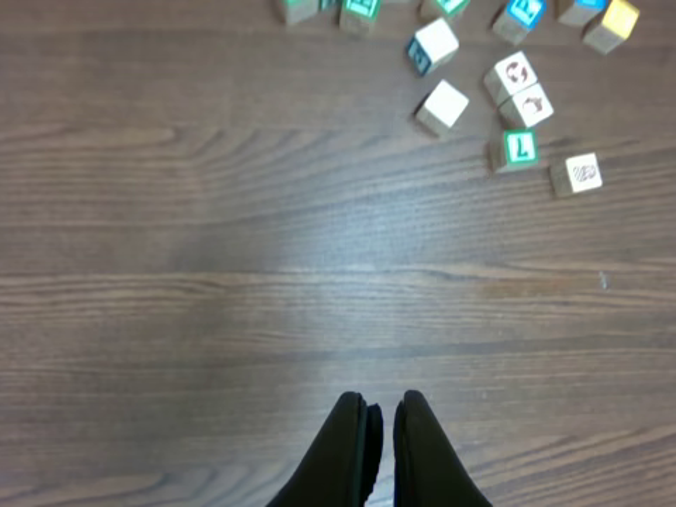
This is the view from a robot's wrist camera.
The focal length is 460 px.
Query: In this picture, how far from the camera is pixel (x=134, y=223)?
Result: 389 mm
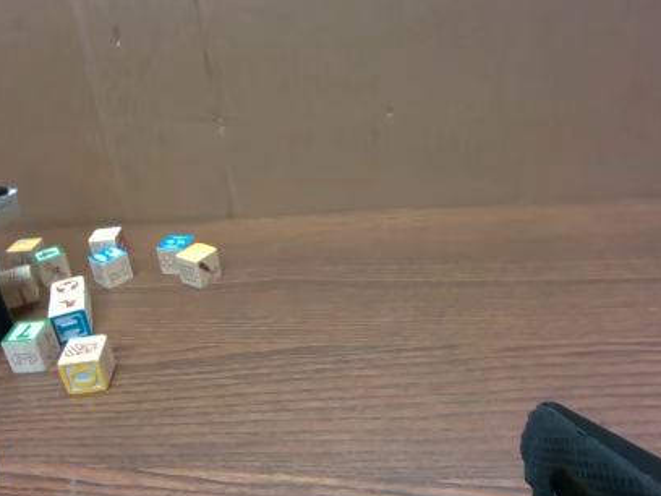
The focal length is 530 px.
Query: In this picture, how far from the camera is pixel (x=44, y=355)?
Result: 398 mm
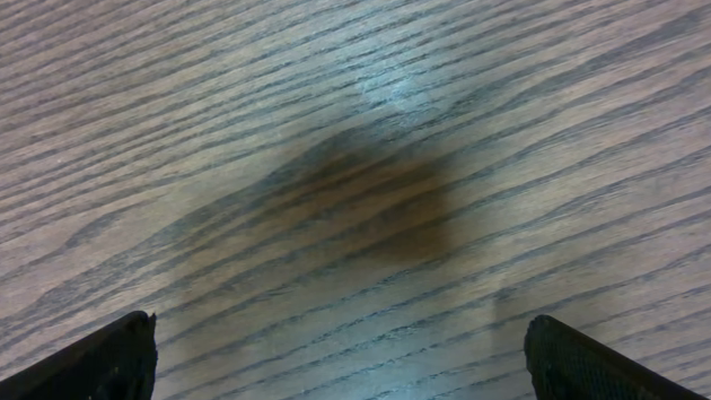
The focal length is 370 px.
Query: In this picture, how far from the camera is pixel (x=36, y=324)?
Result: 127 mm
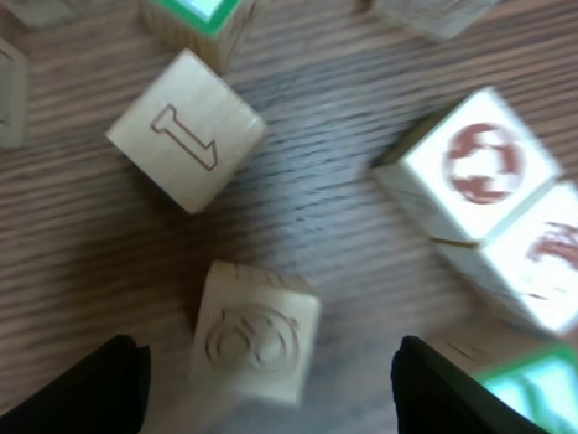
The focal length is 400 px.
Query: In this picture, how far from the camera is pixel (x=511, y=66)?
Result: 141 mm
